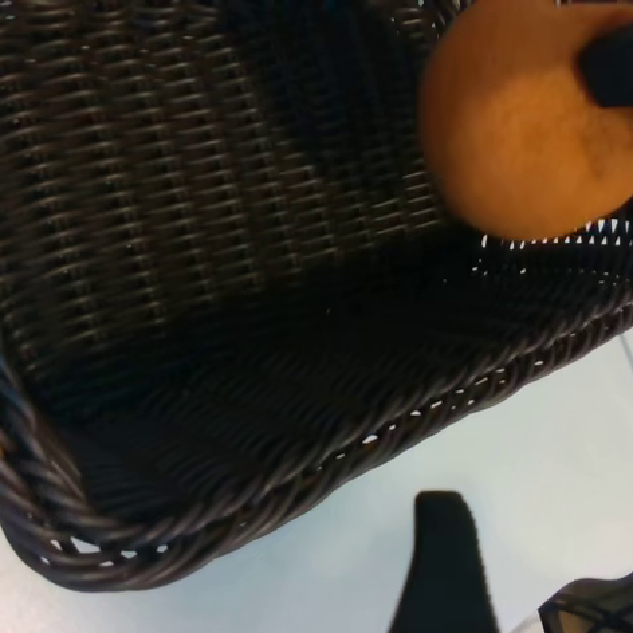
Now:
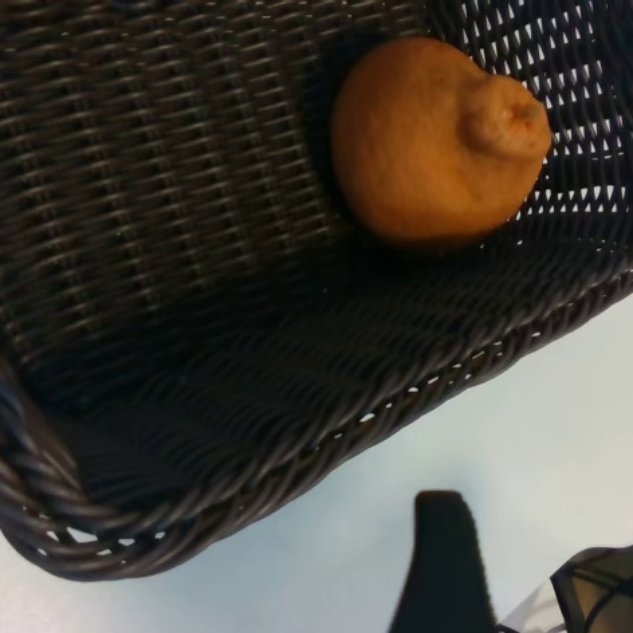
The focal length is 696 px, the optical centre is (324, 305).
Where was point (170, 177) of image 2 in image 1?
[183, 192]
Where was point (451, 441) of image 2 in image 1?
[447, 465]
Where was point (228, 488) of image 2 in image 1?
[231, 505]
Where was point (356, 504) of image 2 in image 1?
[350, 525]
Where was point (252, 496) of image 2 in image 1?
[254, 514]
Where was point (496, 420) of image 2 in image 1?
[492, 445]
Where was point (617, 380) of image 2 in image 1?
[613, 410]
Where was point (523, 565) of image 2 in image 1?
[514, 592]
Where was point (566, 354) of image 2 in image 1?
[563, 382]
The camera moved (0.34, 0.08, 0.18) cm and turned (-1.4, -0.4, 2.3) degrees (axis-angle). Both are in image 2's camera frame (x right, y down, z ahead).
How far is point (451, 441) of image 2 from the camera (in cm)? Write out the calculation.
In image 1: (447, 465)
Lens distortion: small
Without the rotation = (447, 465) rotated by (1.4, 0.4, -2.3) degrees = (457, 442)
Disparity in x = 457 - 451 = 6 px, too small to triangulate
Estimated depth ≈ 33.2 cm
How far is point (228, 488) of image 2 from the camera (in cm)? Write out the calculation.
In image 1: (231, 505)
Lens distortion: small
Without the rotation = (231, 505) rotated by (1.4, 0.4, -2.3) degrees = (244, 490)
Disparity in x = 244 - 228 = 16 px
Pixels from centre = 244 - 324 = -80 px
Depth = (focal length * move right - pixels from centre * move ahead) / disparity = (696 * 0.34 - (-80) * 0.18) / 16 = (236.64 - (-14.4)) / 16 = 251.04 / 16 = 15.7 cm
